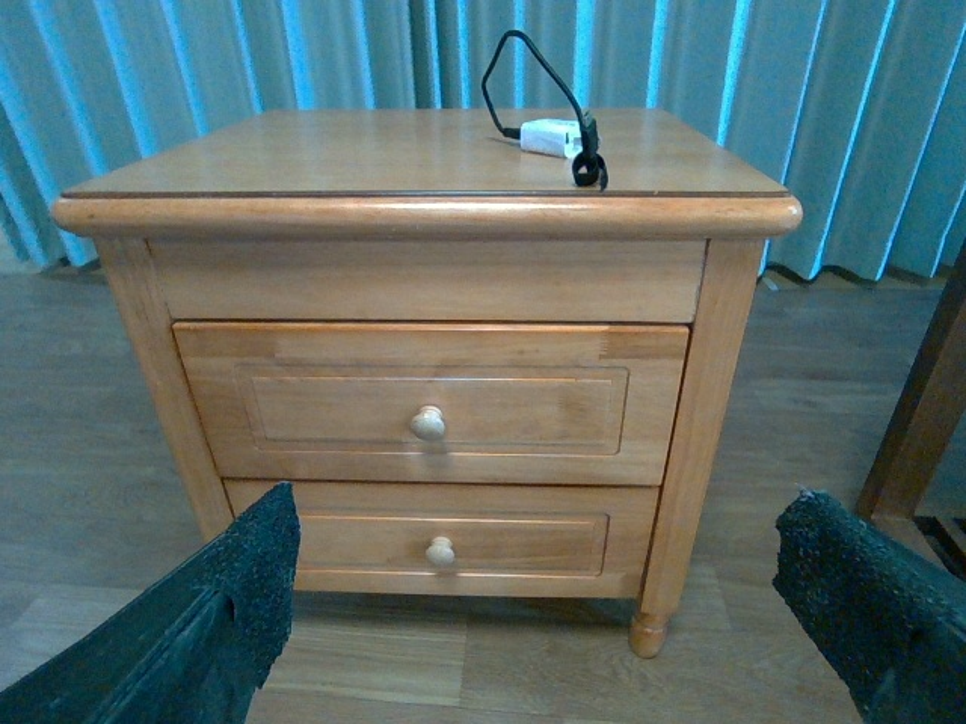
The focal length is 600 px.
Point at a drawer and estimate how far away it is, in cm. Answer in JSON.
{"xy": [524, 403], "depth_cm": 45.2}
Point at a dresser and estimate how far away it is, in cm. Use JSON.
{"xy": [384, 312], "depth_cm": 42.2}
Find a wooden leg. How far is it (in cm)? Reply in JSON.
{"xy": [649, 626], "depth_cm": 60.5}
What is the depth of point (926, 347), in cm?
62.6
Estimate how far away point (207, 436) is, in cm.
48.5
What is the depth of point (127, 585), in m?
0.73
